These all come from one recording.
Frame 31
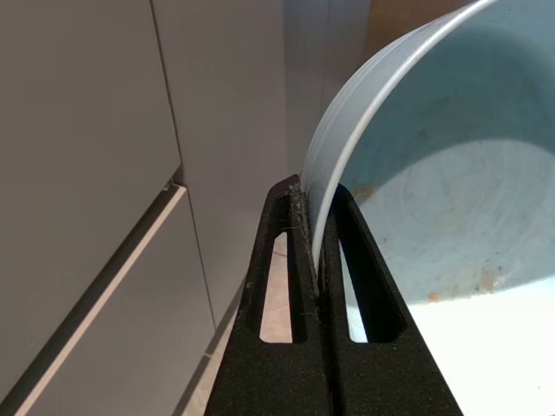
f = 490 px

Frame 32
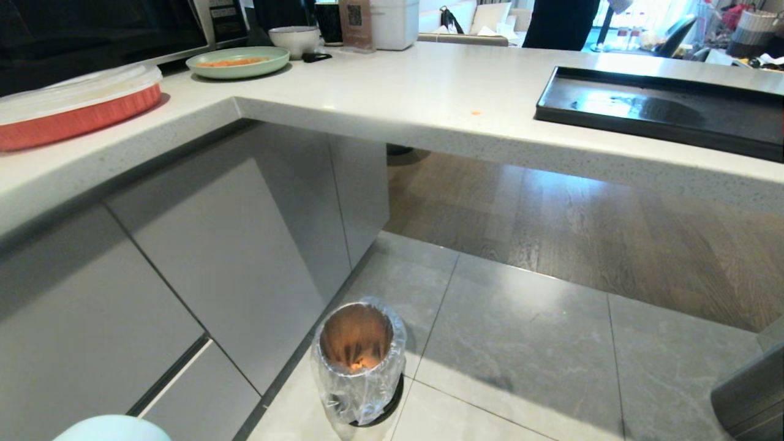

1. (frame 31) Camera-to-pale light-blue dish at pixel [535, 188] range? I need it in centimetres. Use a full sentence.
The camera is separated from the pale light-blue dish at pixel [535, 188] by 22.5 centimeters.
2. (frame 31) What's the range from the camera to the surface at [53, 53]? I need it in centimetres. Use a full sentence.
Measured from the camera, the surface at [53, 53] is 28.5 centimeters away.
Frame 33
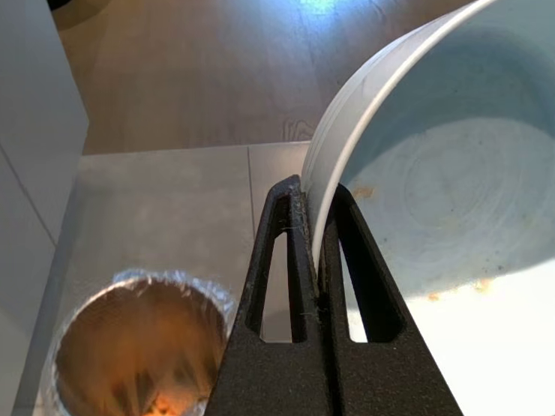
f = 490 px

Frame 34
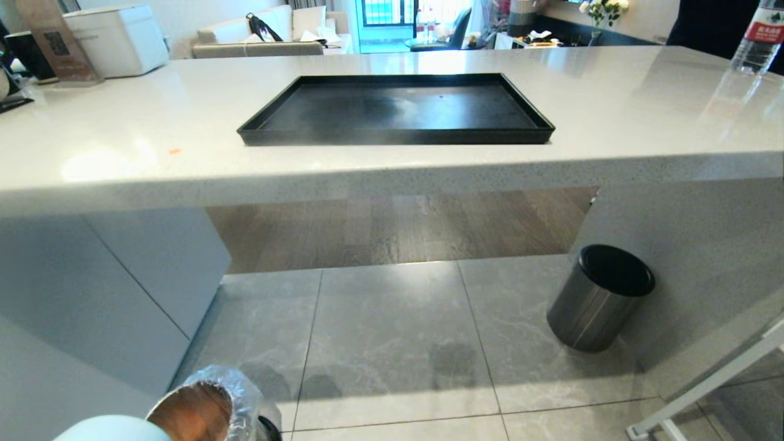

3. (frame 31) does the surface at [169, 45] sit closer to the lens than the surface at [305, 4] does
Yes
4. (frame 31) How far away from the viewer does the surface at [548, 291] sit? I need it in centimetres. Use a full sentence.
The z-distance from the camera to the surface at [548, 291] is 22.5 centimeters.
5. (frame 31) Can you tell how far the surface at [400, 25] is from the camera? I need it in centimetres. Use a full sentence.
Along the camera's viewing axis, the surface at [400, 25] is 156.1 centimeters out.
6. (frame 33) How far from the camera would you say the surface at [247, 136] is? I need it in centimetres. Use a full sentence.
Seen from the camera, the surface at [247, 136] lies at a depth of 121.0 centimeters.
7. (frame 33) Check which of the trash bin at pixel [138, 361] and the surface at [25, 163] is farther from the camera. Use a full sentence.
Looking at the trash bin at pixel [138, 361] and the surface at [25, 163], the one further back is the surface at [25, 163].
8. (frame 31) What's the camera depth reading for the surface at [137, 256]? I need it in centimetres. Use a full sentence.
The distance between the lens and the surface at [137, 256] is 43.9 centimeters.
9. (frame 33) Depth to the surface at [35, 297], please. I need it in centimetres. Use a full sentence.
The surface at [35, 297] is at a depth of 75.5 centimeters.
